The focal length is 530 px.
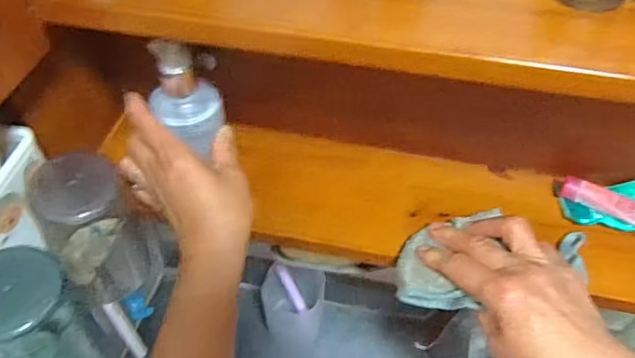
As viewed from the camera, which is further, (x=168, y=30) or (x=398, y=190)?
(x=398, y=190)

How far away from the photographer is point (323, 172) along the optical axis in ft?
1.540

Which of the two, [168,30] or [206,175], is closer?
[168,30]

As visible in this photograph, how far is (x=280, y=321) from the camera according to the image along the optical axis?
67.3 centimetres

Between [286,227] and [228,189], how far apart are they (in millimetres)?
74

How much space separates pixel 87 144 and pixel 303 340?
37.8 cm

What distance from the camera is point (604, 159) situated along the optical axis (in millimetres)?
458

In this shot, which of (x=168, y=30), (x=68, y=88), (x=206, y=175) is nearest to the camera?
(x=168, y=30)

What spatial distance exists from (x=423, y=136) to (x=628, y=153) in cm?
17.4

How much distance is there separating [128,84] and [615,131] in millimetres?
426

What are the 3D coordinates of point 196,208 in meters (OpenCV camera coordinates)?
(-0.082, 0.020, 0.361)

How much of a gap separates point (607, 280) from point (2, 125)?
19.45 inches

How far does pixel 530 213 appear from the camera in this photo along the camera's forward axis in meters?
0.445

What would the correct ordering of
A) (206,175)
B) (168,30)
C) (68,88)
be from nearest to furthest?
(168,30)
(206,175)
(68,88)

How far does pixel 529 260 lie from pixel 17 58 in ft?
1.142

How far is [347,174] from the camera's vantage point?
470 mm

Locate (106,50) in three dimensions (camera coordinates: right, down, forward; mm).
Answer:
(-177, -108, 446)

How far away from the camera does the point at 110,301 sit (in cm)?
43.6

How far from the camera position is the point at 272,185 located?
0.452 metres

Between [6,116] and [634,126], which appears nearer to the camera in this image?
[6,116]

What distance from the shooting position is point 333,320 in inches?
28.44

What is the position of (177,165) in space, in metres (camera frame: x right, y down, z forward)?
(-0.098, -0.009, 0.371)

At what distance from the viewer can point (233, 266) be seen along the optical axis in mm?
358
